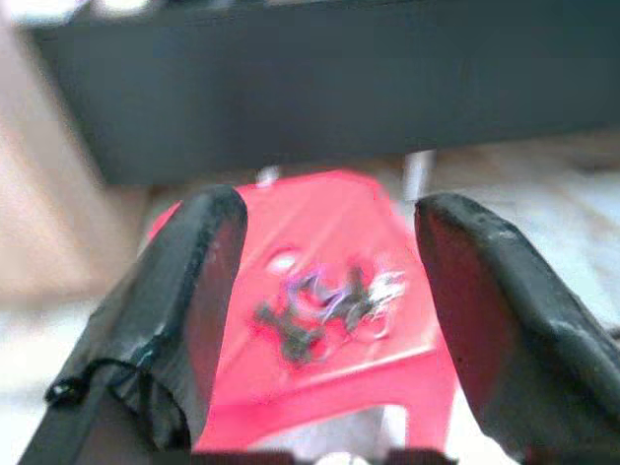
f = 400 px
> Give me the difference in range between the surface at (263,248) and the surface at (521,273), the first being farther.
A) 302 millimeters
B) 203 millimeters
A)
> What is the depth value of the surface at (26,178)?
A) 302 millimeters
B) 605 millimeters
B)
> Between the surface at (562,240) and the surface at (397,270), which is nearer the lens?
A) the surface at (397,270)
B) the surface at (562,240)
A)
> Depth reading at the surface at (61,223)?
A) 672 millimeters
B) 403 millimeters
A)
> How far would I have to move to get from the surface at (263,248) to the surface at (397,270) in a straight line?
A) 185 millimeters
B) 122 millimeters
B)
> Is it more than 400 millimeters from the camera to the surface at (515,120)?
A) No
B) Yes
B)
